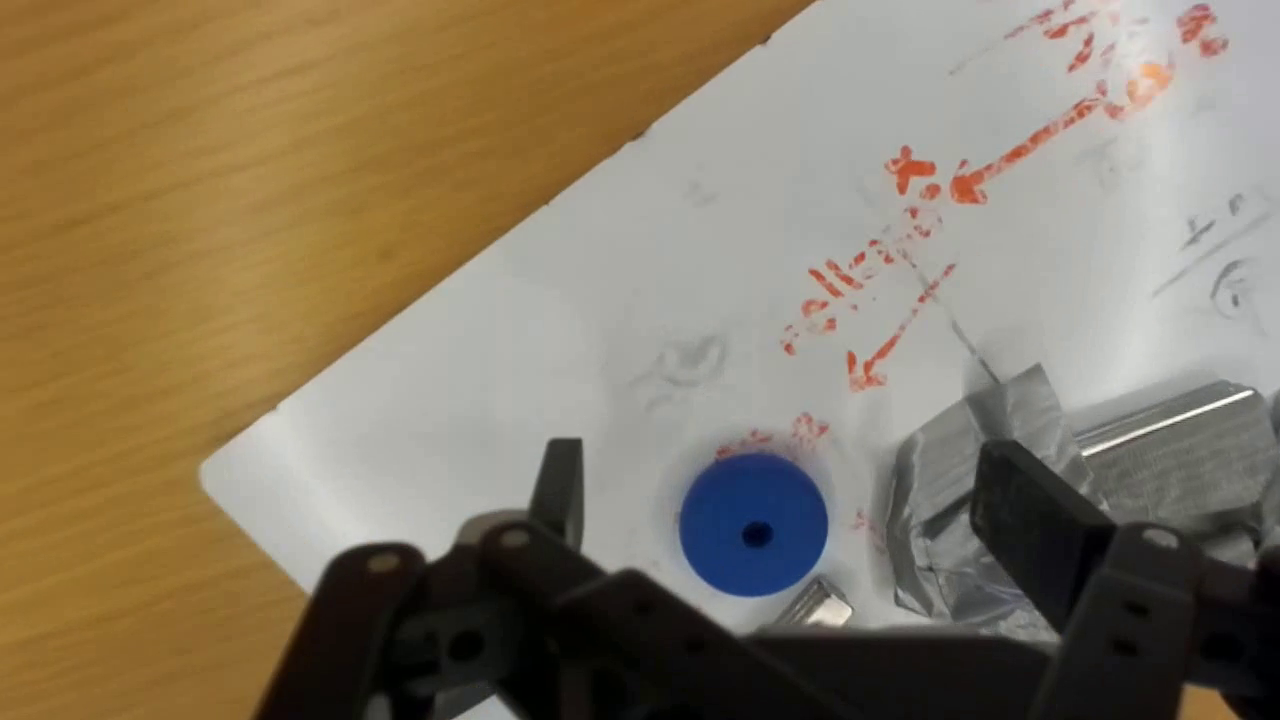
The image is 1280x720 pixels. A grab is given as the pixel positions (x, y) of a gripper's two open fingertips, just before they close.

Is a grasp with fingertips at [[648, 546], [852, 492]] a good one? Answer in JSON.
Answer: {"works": true}

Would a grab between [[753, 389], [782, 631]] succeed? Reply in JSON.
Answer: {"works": true}

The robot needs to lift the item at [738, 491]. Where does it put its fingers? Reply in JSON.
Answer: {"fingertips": [[642, 554], [858, 481]]}

